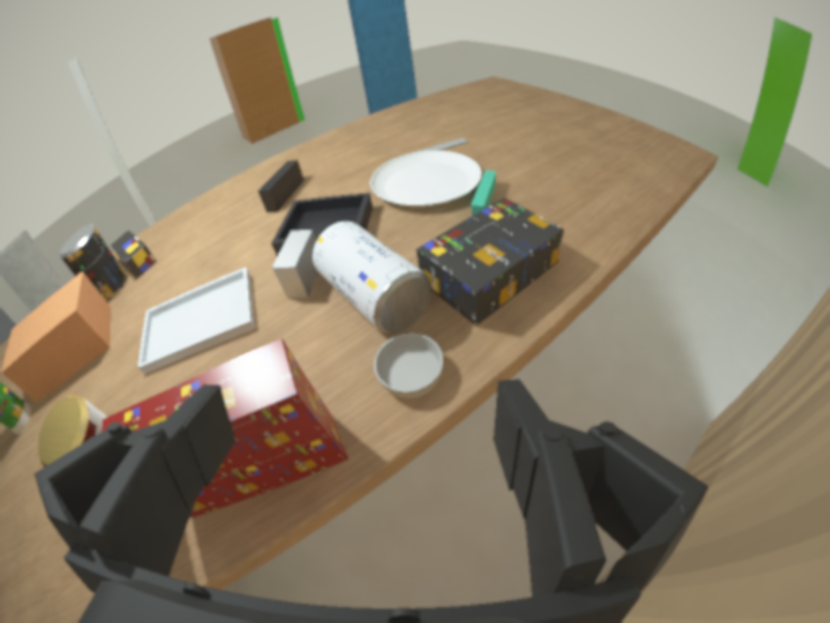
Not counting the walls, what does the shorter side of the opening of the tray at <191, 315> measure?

9cm

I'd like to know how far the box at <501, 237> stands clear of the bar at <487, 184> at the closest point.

3cm

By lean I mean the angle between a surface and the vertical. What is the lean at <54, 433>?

90°

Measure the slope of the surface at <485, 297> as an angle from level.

89°

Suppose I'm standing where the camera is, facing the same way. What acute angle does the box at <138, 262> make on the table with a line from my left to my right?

35°

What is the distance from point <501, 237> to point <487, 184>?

15cm

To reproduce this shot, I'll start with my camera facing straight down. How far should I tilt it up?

41°

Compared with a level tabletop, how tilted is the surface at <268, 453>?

90°

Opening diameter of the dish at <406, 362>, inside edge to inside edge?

6cm

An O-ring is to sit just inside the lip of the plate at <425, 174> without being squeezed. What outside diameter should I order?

16cm

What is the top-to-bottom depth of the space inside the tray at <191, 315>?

1cm

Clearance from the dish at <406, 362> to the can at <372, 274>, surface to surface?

1cm

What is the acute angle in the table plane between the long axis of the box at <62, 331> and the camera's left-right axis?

35°

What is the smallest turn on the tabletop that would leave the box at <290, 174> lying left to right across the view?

76°

